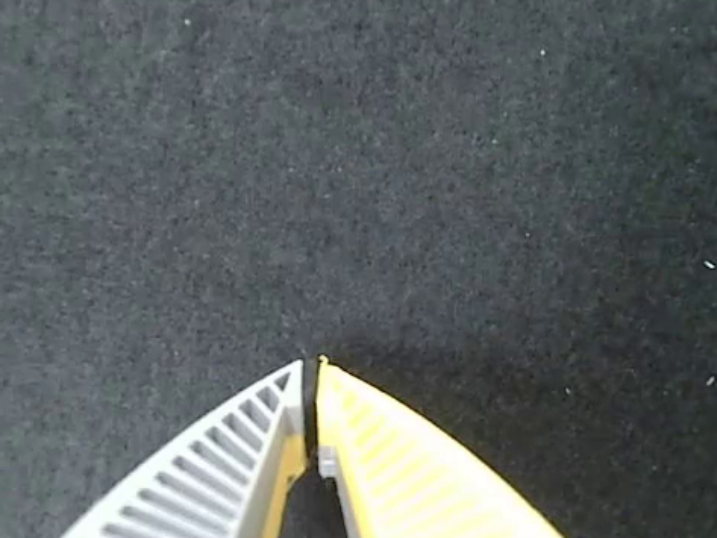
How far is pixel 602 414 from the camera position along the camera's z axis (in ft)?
0.47

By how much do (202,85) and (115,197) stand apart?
0.03 metres

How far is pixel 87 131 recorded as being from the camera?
15.9 centimetres

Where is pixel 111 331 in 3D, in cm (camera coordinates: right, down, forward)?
(-5.1, 1.3, 14.2)

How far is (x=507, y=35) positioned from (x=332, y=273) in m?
0.06

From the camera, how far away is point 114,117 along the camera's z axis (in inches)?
6.27

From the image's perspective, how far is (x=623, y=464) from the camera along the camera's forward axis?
14.1 cm

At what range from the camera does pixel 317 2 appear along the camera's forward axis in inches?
5.99

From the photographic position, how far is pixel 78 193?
0.15 meters

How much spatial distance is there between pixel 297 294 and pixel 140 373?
0.04 metres

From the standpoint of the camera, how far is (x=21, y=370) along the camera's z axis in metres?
0.14

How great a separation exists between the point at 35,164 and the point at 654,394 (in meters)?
0.14

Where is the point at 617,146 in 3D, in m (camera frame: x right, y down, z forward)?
(0.054, -0.025, 0.144)

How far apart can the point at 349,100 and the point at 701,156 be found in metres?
0.07

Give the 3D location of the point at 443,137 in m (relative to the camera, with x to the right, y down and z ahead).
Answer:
(0.018, -0.028, 0.144)

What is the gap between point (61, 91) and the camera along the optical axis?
161mm

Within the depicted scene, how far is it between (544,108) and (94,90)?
0.334 ft

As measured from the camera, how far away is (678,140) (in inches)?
5.68
